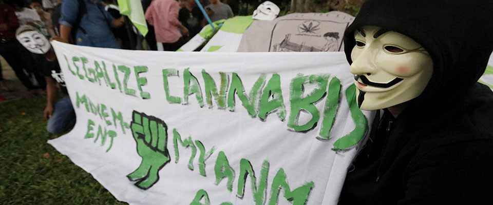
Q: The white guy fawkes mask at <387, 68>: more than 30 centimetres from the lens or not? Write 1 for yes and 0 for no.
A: 1
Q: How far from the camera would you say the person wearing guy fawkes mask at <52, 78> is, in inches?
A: That's 108.2 inches.
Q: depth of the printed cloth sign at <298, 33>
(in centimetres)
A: It's 198.0 centimetres away.
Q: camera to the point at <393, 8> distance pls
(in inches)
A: It's 29.6 inches away.
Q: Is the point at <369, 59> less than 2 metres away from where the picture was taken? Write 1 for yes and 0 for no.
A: 1
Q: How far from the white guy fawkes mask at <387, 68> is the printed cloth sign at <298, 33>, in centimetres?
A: Straight line: 122.9 centimetres.
